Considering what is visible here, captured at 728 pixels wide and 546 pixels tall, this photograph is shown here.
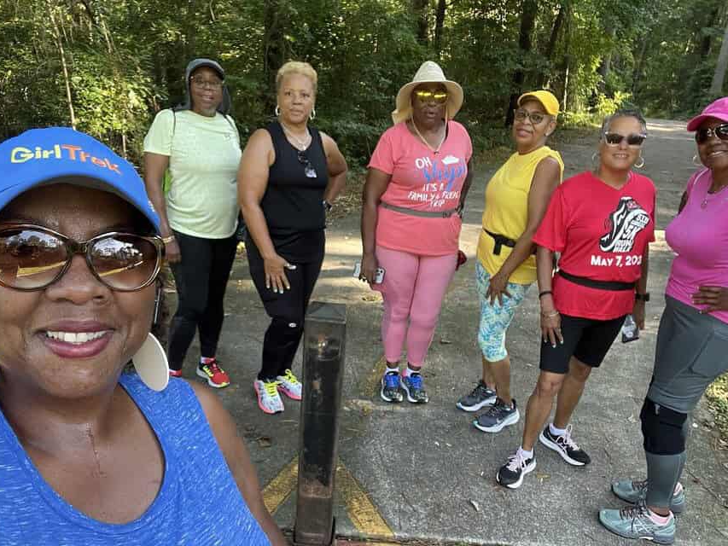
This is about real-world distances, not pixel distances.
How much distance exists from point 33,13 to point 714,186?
6.35 m

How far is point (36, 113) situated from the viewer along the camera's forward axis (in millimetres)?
6578

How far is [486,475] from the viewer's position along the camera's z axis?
3231mm

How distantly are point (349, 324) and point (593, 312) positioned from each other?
2.76 meters

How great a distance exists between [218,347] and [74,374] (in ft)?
11.8

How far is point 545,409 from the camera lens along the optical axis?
3072mm

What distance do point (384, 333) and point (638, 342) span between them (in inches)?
110

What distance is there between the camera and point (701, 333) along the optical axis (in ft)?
8.21

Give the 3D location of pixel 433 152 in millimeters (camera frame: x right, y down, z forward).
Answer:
(429, -738, 3437)

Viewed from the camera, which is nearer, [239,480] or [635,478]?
[239,480]

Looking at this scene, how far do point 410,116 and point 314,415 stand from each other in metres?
2.07

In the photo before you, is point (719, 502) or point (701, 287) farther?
point (719, 502)

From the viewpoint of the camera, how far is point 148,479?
1188 millimetres

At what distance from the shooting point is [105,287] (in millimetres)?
1065

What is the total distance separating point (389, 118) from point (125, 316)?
11007mm

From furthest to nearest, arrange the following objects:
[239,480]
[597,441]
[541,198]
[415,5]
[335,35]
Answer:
[415,5], [335,35], [597,441], [541,198], [239,480]

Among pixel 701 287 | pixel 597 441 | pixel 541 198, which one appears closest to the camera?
pixel 701 287

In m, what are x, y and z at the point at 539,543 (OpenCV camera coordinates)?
(0.87, 1.33, 2.76)

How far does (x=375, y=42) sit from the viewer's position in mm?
10732

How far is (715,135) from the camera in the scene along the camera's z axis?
242 centimetres

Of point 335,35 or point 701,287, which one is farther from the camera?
point 335,35

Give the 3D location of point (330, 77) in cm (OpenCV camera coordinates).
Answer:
(-63, -374, 1077)

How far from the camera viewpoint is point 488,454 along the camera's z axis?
11.2 feet
